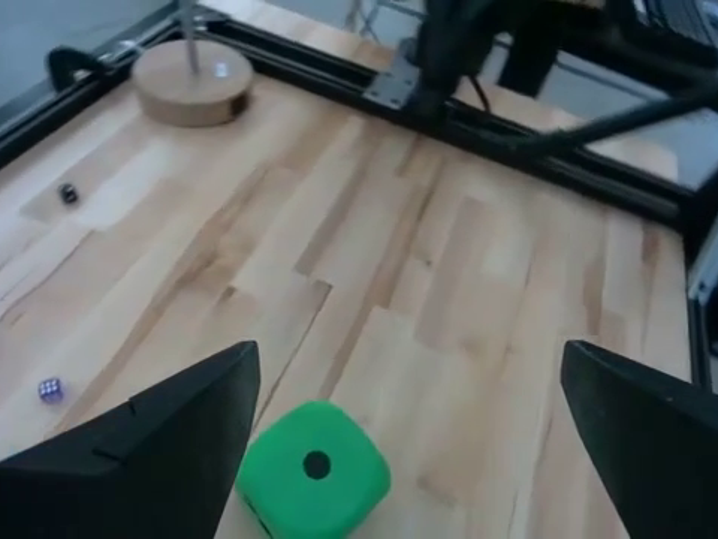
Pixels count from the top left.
State the lateral offset of the tiny purple die at pixel (x=48, y=388) with respect to the gripper tips.
[A] right: 25.0 cm
[B] left: 25.0 cm
Answer: [B]
How far must the jaws travel forward to reach the level of the bright green die at pixel (x=314, y=470)?
[A] 24.8 cm
[B] 13.6 cm
Answer: [B]
Identify whether the bright green die at pixel (x=314, y=470) is left or right of the gripper in the image.
[A] right
[B] left
Answer: [B]
camera view, up or down, to get the fingers pointed at the bright green die at pixel (x=314, y=470)
[A] down
[B] up
Answer: [A]
